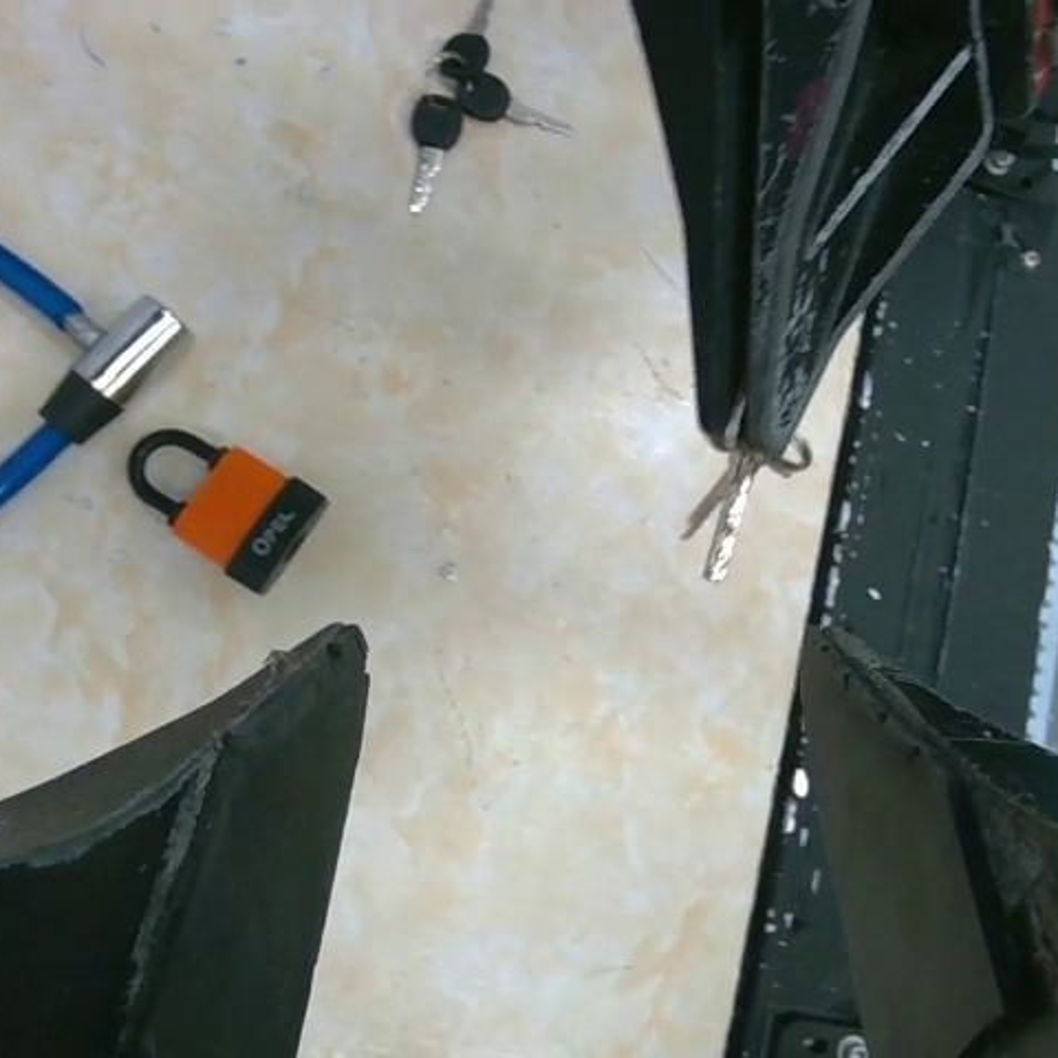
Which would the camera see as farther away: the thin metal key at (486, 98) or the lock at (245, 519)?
the thin metal key
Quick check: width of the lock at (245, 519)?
4.0 cm
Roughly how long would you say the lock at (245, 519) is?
7.5 cm
